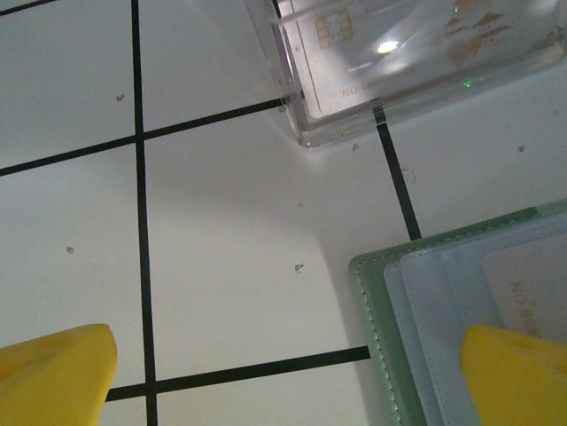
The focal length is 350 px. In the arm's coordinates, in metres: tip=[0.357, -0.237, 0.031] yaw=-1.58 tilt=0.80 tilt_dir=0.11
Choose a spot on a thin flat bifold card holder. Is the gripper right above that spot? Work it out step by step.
Thin flat bifold card holder: at (376, 327)
Spot straight below the gripper: (296, 341)
Gap right in the image ≈ 0.026 m
Gap up in the image ≈ 0.004 m
Image right, in the arm's axes = (cos(yaw), sin(yaw)) = (cos(-1.58), sin(-1.58)) = (-0.009, -1.000)
Image up, in the arm's axes = (-sin(yaw), cos(yaw)) = (1.000, -0.009)
Move = gap right × image right + gap up × image up = 0.026 × (-0.009, -1.000) + 0.004 × (1.000, -0.009) = (0.004, -0.026) m
Goal = tip + move = (0.357, -0.237) + (0.004, -0.026) = (0.361, -0.263) m
Length of the move = √(0.004² + (-0.026)²) = 0.026 m
Lined up (within 0.02 m)? 0.026 ≥ 0.02, so no
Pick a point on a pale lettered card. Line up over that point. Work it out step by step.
Pale lettered card: at (532, 284)
Spot straight below the gripper: (296, 341)
Gap right in the image ≈ 0.070 m
Gap up in the image ≈ 0.016 m
Image right, in the arm's axes = (cos(yaw), sin(yaw)) = (cos(-1.58), sin(-1.58)) = (-0.009, -1.000)
Image up, in the arm's axes = (-sin(yaw), cos(yaw)) = (1.000, -0.009)
Move = gap right × image right + gap up × image up = 0.070 × (-0.009, -1.000) + 0.016 × (1.000, -0.009) = (0.015, -0.070) m
Goal = tip + move = (0.357, -0.237) + (0.015, -0.070) = (0.372, -0.307) m
Length of the move = √(0.015² + (-0.070)²) = 0.072 m
Lined up before moving (within 0.02 m)? 0.072 ≥ 0.02, so no
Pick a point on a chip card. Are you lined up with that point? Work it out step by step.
Chip card: at (354, 53)
Spot straight below the gripper: (296, 341)
Gap right in the image ≈ 0.023 m
Gap up in the image ≈ 0.091 m
Image right, in the arm's axes = (cos(yaw), sin(yaw)) = (cos(-1.58), sin(-1.58)) = (-0.009, -1.000)
Image up, in the arm's axes = (-sin(yaw), cos(yaw)) = (1.000, -0.009)
Move = gap right × image right + gap up × image up = 0.023 × (-0.009, -1.000) + 0.091 × (1.000, -0.009) = (0.091, -0.024) m
Goal = tip + move = (0.357, -0.237) + (0.091, -0.024) = (0.448, -0.261) m
Length of the move = √(0.091² + (-0.024)²) = 0.094 m
Lined up (within 0.02 m)? 0.094 ≥ 0.02, so no
